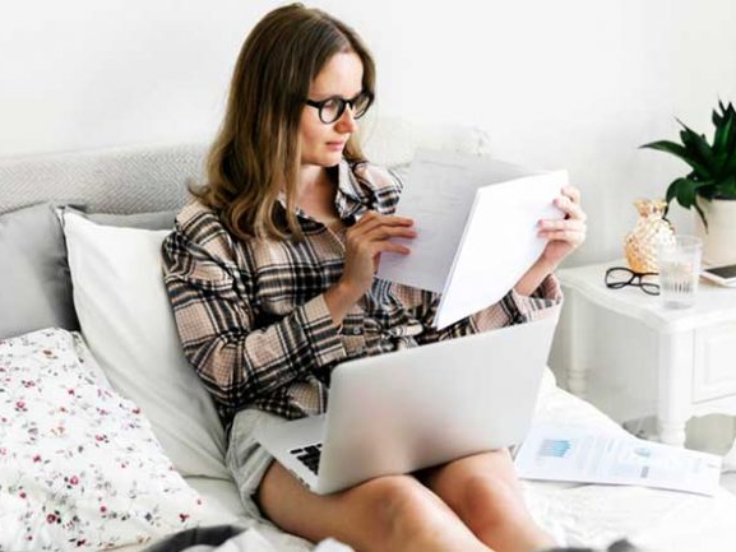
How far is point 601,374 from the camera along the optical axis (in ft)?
8.17

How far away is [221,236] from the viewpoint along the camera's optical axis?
1732mm

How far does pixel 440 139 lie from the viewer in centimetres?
215

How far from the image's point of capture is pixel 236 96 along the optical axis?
1.79 metres

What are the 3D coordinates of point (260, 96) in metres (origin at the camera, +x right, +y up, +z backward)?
(-0.16, 0.27, -1.76)

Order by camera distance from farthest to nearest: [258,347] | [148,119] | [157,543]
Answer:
[148,119]
[258,347]
[157,543]

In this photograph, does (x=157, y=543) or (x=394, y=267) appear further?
(x=394, y=267)

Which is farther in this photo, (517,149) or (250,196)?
(517,149)

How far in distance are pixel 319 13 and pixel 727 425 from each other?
155 centimetres

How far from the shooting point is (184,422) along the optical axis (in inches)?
67.8

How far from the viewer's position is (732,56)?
8.36ft

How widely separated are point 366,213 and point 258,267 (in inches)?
8.1

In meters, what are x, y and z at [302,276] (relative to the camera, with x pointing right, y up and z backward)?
(-0.10, 0.00, -1.76)

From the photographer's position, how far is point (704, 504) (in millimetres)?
1548

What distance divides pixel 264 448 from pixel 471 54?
1.03 meters

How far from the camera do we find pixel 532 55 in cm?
235

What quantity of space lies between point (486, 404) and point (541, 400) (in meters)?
0.49

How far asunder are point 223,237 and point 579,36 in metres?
1.03

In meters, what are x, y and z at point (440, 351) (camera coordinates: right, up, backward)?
(0.08, -0.09, -1.33)

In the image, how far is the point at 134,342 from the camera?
1722mm

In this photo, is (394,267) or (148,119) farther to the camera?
(148,119)

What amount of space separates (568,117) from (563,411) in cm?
77

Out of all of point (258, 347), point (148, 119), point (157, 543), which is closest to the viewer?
point (157, 543)
